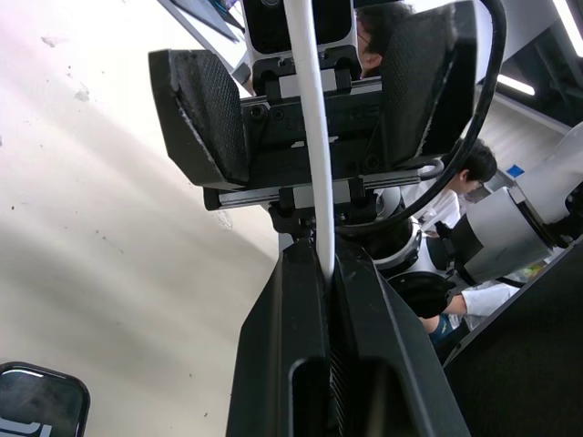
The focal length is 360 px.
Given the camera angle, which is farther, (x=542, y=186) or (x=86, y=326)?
(x=542, y=186)

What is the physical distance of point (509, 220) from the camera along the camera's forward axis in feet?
0.855

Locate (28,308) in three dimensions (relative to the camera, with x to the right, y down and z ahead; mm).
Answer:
(-110, 38, 153)

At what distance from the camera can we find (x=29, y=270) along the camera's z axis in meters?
0.162

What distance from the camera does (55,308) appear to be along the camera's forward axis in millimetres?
161

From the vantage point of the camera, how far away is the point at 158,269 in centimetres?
22.5

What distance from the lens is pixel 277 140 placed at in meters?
0.124

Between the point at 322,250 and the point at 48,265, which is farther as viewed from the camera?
the point at 48,265

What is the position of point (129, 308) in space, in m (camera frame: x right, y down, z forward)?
(-0.084, 0.047, 0.192)

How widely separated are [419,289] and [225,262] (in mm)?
157

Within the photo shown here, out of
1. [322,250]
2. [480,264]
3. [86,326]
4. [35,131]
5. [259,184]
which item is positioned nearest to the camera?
[322,250]

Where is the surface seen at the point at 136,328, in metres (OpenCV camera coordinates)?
(-0.078, 0.057, 0.187)

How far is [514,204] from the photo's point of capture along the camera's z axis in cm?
26.2

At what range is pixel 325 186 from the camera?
0.069m

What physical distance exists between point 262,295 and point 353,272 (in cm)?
1.8

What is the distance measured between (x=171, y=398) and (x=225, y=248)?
13.5cm

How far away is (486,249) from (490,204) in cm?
3.7

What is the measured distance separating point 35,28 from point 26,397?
0.902ft

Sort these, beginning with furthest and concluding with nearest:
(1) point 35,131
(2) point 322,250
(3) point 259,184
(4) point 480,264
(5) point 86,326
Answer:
(4) point 480,264 > (1) point 35,131 > (5) point 86,326 > (3) point 259,184 > (2) point 322,250

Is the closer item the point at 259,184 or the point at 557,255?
the point at 259,184

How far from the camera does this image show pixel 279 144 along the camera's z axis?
124mm

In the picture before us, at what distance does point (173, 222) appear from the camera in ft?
0.869

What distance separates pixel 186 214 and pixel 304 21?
0.793 ft
